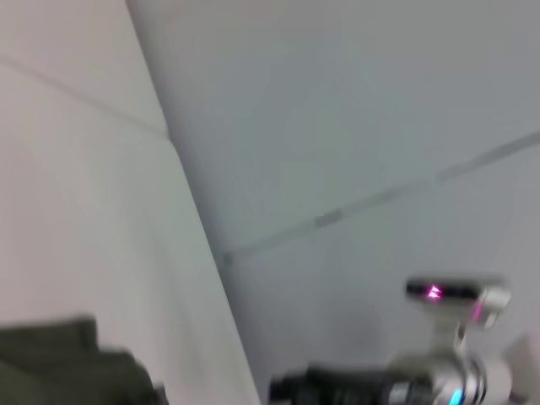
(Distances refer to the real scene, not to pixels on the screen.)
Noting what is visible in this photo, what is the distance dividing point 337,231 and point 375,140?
0.463ft

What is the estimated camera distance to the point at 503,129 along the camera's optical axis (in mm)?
696

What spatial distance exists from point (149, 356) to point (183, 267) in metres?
0.166

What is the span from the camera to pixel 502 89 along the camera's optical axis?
2.278ft

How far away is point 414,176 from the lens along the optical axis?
72.4 centimetres

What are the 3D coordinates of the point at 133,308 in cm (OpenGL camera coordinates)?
(-12.7, -10.0, -50.1)

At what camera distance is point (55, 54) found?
53.6 cm

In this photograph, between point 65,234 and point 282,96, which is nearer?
point 65,234

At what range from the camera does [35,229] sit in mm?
407

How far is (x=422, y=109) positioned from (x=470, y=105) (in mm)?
62

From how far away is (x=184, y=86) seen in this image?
79.7cm

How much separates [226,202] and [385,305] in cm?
27.7

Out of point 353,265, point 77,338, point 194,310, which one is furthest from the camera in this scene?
point 353,265

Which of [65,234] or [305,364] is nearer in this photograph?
[65,234]

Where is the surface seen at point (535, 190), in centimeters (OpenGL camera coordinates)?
(36.0, 2.1, -68.9)

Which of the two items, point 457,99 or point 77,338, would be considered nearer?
point 77,338

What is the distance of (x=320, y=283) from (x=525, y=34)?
43.7 cm

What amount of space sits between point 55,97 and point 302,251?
404mm

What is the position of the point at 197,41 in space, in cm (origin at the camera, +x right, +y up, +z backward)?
(-10.1, 25.1, -78.9)

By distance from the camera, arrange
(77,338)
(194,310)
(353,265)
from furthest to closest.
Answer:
(353,265) > (194,310) > (77,338)

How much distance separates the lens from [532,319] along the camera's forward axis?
69.1 centimetres

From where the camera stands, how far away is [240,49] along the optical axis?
0.774m

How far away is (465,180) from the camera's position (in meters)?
0.708
